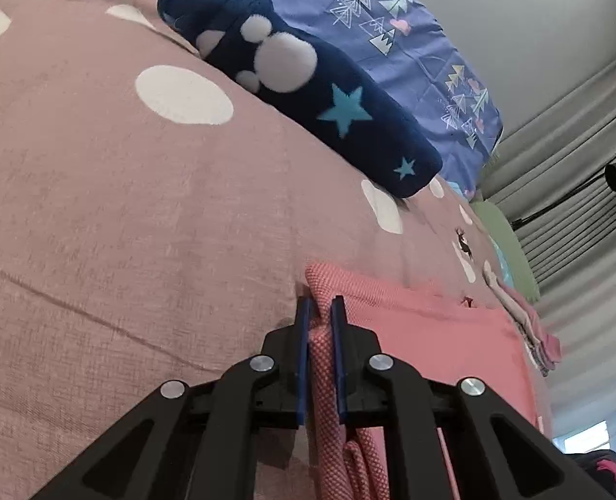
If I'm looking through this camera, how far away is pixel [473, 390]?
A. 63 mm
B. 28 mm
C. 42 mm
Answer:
A
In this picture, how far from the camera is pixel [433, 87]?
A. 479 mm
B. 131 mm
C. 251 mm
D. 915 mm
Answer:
D
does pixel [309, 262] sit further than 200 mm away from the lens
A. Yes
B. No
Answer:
B
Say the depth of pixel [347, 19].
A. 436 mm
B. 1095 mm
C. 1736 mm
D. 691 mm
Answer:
D
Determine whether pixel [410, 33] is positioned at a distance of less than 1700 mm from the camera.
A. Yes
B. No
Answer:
A
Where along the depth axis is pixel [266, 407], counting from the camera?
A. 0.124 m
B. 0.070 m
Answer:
B
